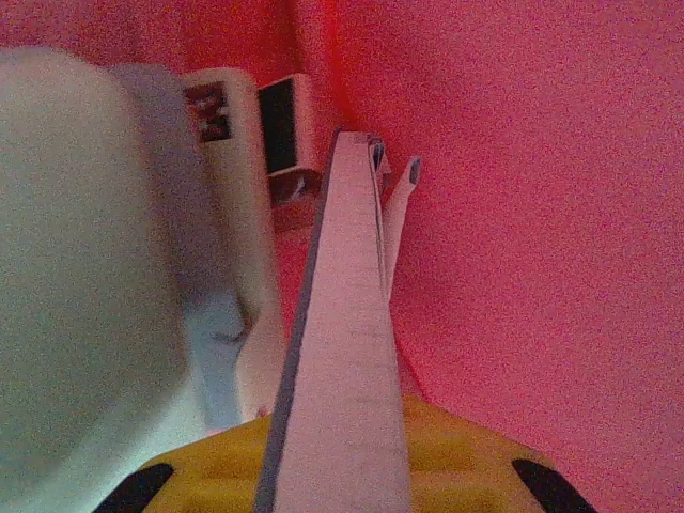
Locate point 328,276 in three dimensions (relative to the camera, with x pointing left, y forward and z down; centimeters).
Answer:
(0.1, 7.4, 0.3)

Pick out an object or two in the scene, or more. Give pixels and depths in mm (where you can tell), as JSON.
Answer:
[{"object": "thin book", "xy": [342, 342], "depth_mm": 62}, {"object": "pale rounded container", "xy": [96, 278]}]

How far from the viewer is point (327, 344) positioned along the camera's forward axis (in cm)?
6.2

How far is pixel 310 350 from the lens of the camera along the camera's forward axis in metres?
0.061

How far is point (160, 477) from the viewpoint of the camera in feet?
0.199

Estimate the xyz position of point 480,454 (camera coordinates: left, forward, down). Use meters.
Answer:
(-0.022, 0.065, 0.030)

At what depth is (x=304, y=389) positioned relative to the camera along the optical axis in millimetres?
56

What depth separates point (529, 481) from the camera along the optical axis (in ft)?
0.188

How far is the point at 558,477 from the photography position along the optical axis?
0.059 m

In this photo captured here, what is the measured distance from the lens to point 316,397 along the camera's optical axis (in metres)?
0.055

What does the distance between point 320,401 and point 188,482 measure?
24mm

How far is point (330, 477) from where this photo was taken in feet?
0.155
